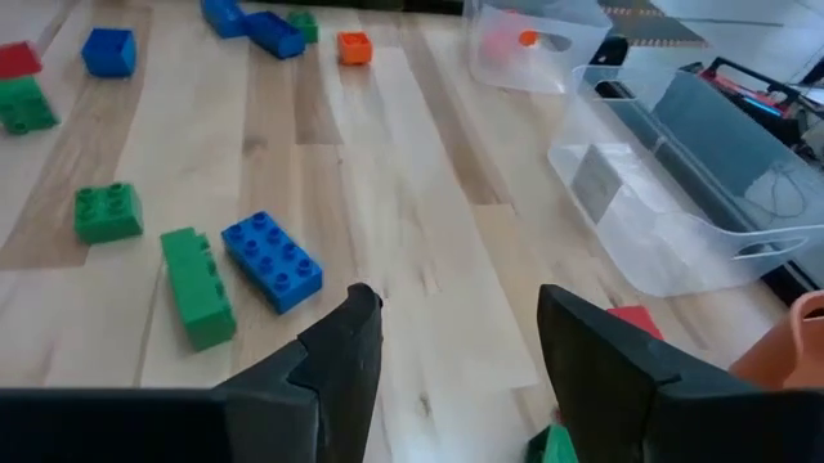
**Project the fingertip-to-green block @ (107, 206) vector onto the approach axis: how long is it?**
Something like 155 millimeters.

**Is the blue block @ (278, 268) inside 78 millimeters of the manipulator's finger tips? Yes or no?**
No.

**How far is the green block @ (107, 206) displaced sideways from the gripper fingers?**
208 millimeters to the left, more or less.

